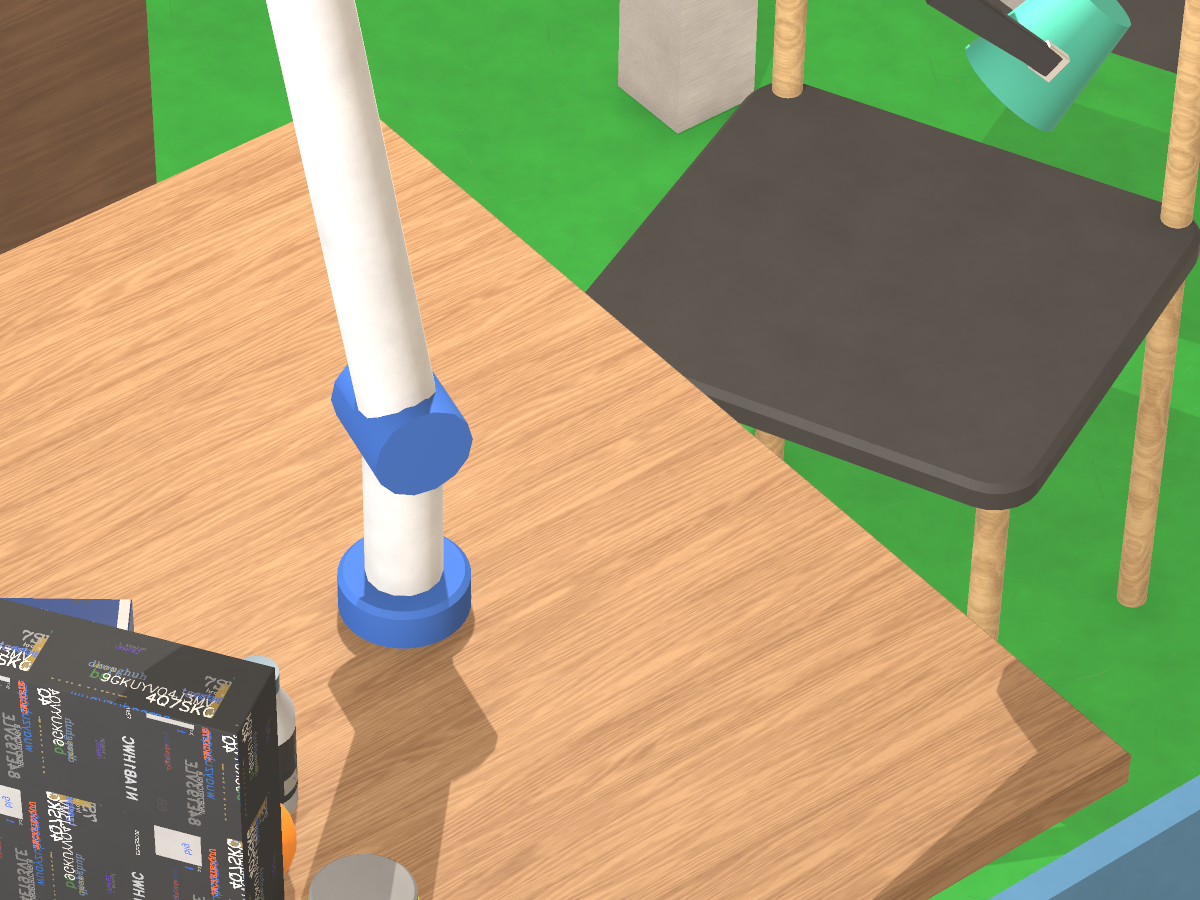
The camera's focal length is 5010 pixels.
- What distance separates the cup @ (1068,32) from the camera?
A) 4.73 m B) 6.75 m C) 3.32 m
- C) 3.32 m
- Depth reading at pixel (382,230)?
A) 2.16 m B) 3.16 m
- B) 3.16 m
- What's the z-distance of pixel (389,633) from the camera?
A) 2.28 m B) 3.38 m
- B) 3.38 m
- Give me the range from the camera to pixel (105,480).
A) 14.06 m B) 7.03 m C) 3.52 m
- C) 3.52 m
